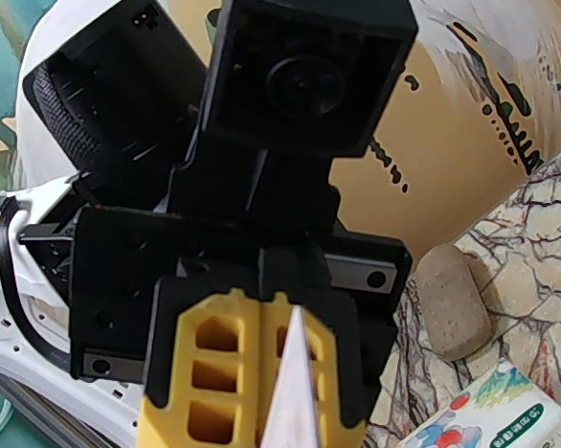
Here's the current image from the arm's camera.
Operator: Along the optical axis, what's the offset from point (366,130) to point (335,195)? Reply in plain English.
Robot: The depth gap between point (366,130) and the farther point (335,195) is 42 millimeters.
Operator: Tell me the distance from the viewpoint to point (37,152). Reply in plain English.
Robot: Relative to the camera, point (37,152) sits at a depth of 689 millimeters.
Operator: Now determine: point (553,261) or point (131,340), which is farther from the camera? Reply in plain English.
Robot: Looking at point (553,261) and point (131,340), the one further back is point (553,261).
